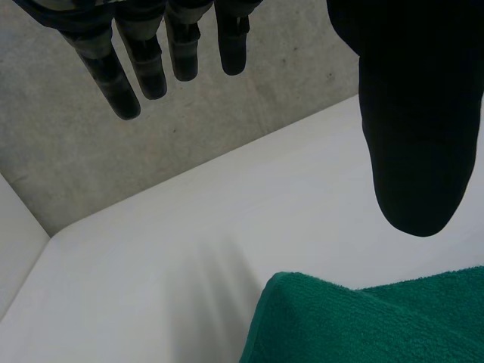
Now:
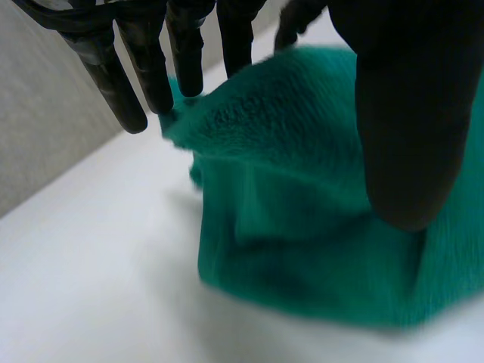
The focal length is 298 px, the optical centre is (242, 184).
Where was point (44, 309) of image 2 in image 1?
[193, 262]
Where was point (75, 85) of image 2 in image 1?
[246, 85]
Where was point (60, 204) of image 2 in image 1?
[211, 182]
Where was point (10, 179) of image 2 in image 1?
[179, 152]
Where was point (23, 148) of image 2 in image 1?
[194, 130]
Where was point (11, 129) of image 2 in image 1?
[191, 113]
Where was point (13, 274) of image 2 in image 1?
[171, 226]
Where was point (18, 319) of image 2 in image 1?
[172, 262]
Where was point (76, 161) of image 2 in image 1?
[228, 149]
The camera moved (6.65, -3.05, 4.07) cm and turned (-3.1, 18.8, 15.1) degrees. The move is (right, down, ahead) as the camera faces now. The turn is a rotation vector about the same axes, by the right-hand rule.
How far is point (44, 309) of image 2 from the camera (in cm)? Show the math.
In image 1: (193, 262)
Lens distortion: small
Without the rotation = (193, 262) rotated by (3.1, -18.8, -15.1) degrees = (109, 277)
Parallax in x = 109 - 44 = 65 px
Pixels from centre = 109 - 242 = -133 px
Depth = (focal length · move right - pixels from centre · move ahead) / parallax = (298 · 6.65 - (-133) · 4.07) / 65 = (1981.7 - (-541.31)) / 65 = 2523.01 / 65 = 38.8 cm
